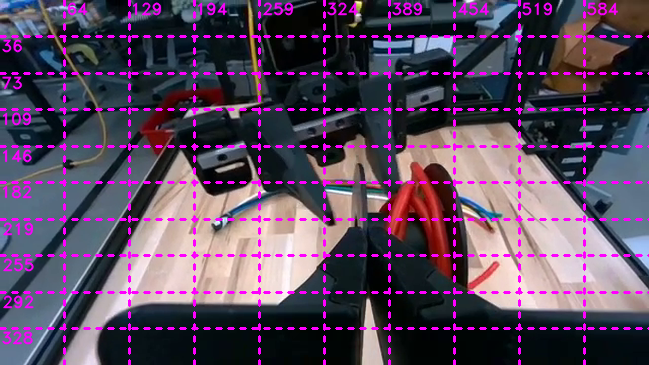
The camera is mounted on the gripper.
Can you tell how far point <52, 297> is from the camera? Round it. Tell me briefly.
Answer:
146 cm.
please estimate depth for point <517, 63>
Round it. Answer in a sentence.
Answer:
It's roughly 64 cm from the lens.
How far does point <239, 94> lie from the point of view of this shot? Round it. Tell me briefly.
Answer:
Looks like 280 cm.
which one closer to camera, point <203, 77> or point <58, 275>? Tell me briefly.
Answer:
Looks like point <58, 275>.
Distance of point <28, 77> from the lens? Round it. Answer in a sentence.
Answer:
Point <28, 77> sits about 238 cm away.
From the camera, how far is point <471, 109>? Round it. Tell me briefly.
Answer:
Around 74 cm.
